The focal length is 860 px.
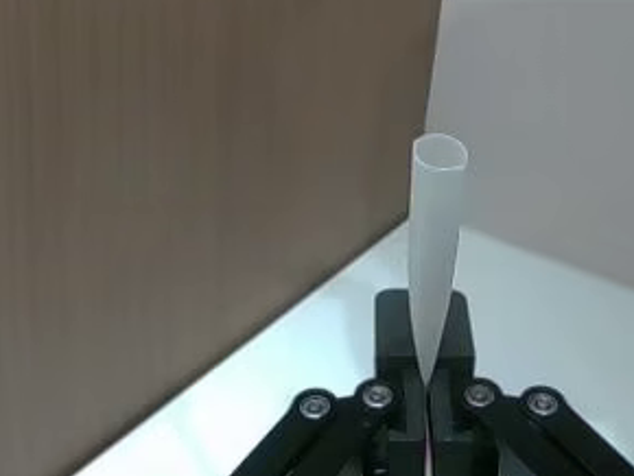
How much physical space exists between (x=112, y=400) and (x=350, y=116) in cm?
27.4

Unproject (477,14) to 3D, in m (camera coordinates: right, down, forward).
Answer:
(0.138, -0.193, 0.718)

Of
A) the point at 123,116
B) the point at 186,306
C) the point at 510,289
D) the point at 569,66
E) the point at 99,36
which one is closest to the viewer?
the point at 99,36

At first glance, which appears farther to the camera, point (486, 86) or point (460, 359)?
point (486, 86)

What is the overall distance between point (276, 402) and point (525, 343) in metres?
0.21

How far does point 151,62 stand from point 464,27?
0.36 m

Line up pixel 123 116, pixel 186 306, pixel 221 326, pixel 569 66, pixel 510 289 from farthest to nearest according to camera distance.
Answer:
pixel 510 289
pixel 569 66
pixel 221 326
pixel 186 306
pixel 123 116

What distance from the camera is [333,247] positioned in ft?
2.39

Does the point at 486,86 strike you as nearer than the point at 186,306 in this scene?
No

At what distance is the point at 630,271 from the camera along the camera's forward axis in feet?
2.46

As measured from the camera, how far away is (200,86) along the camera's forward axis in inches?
19.76

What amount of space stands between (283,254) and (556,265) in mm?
274

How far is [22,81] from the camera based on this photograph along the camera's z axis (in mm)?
394

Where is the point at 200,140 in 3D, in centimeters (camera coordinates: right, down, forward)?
(-7.0, -5.9, 52.2)

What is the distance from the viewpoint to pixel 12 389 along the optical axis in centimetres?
46.6

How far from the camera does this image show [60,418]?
50.8cm

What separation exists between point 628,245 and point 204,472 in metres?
0.41

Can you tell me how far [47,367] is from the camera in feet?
1.58

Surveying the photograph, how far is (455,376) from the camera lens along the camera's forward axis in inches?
6.32

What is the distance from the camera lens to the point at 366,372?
0.63 metres

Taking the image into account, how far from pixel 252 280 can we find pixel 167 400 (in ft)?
0.33

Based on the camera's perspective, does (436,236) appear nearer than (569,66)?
Yes

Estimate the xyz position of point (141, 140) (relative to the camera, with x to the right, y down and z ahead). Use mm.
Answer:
(-95, -54, 476)
